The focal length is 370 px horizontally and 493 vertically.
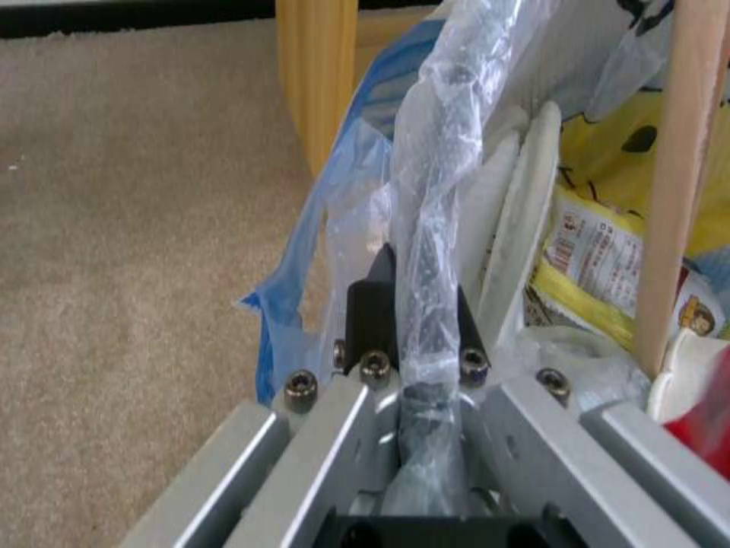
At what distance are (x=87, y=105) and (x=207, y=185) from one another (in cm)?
30.9

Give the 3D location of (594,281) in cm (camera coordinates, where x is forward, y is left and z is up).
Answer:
(19.3, -12.1, -0.2)

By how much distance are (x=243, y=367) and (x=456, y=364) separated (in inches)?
17.23

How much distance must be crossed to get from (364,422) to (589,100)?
162mm

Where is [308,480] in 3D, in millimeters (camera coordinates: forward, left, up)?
(69, 10, -29)

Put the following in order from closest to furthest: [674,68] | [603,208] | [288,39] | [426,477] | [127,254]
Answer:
[426,477]
[674,68]
[603,208]
[127,254]
[288,39]

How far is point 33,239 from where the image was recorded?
552 millimetres

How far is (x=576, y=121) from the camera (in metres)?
0.183

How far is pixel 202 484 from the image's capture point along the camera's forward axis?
0.227ft

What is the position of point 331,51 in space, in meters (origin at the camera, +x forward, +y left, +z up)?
(0.489, 0.042, 0.221)

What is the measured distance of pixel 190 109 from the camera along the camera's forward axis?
755mm

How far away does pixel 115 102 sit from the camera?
738 millimetres

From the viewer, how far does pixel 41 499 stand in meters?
0.389

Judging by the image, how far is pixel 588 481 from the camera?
2.56 inches

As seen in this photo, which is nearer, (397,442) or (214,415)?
(397,442)

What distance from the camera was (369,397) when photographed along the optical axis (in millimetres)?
89

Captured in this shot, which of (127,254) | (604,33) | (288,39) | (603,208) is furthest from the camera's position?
(288,39)

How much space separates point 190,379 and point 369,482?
0.443 metres

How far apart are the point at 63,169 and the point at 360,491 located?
0.767 m

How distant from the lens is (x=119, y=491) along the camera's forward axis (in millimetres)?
400

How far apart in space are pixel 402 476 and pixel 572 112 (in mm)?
158

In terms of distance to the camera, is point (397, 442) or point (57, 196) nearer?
point (397, 442)

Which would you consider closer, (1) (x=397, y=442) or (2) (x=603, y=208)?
(1) (x=397, y=442)
